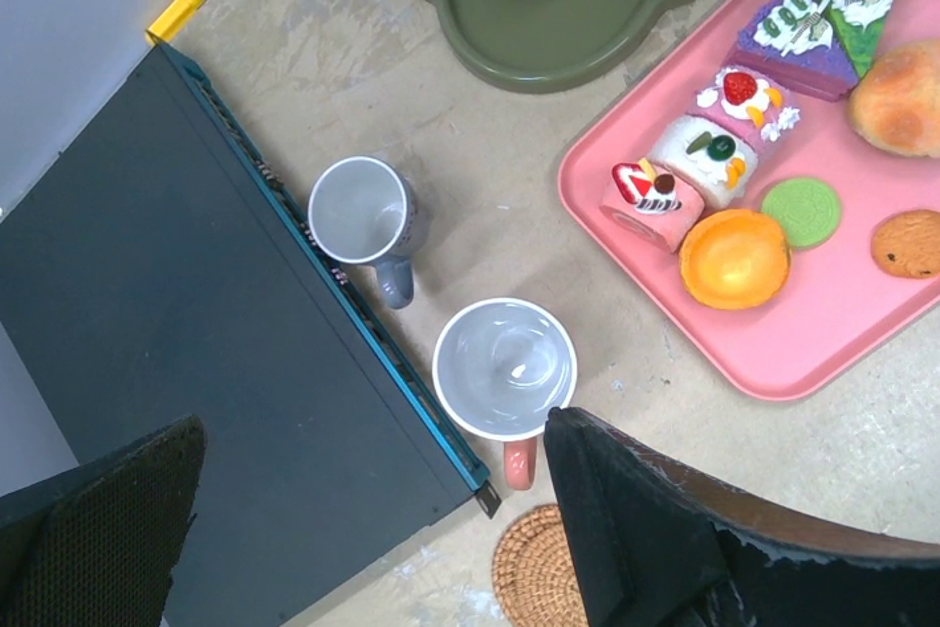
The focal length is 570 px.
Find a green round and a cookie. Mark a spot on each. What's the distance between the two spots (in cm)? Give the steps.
Green round: pixel (801, 204), depth ~ 35.4 cm
Cookie: pixel (919, 239), depth ~ 33.6 cm
Difference across the image ~ 6.3 cm
Depth difference = 35.4 - 33.6 = 1.8 cm
Total distance = sqrt(difference across the image**2 + depth difference**2) = sqrt(6.3**2 + 1.8**2) = 6.6 cm
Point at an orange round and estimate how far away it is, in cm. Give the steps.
Position in the image: (735, 257)
Edges: (735, 210), (735, 309)
Apparent size = 309 - 210 = 99 px
Actual size ~ 6.1 cm
Distance from the camera = focal length * actual size / apparent size = 570 * 6.1 / 99 = 35.1 cm
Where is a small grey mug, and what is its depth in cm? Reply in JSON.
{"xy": [369, 224], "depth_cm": 40.1}
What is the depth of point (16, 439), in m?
0.526
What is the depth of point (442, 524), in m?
0.438
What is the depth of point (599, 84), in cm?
40.2
